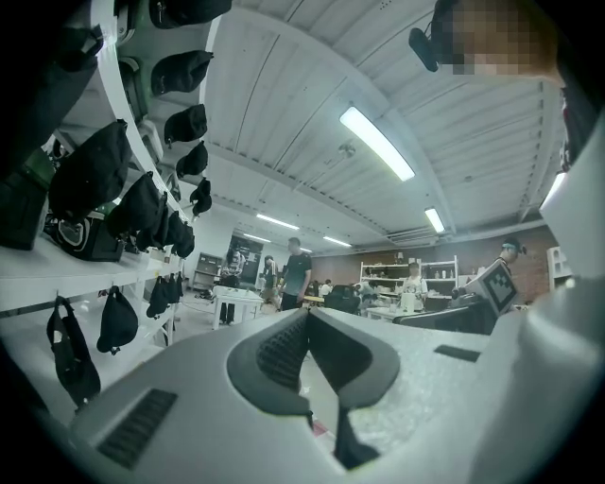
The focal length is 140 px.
(1) Guess how far the spot at 354,182 is from the lens. Roughly is fine.
Solution: 8 feet
(2) Does the spot at 292,144 lie farther from the camera than the spot at 235,173?
Solution: no
(3) In terms of distance to the camera, which is greater: the spot at 420,246 or the spot at 192,302?
Solution: the spot at 420,246
(4) camera to the spot at 373,118 longer than camera to the spot at 214,193?
Solution: no
(5) I'd like to know the distance between the spot at 192,302 and the spot at 292,144. Roughly is fine.
Solution: 13 feet
(6) What's the spatial distance between the spot at 420,246 and the spot at 373,118? Roughly is fine.
Solution: 13 feet
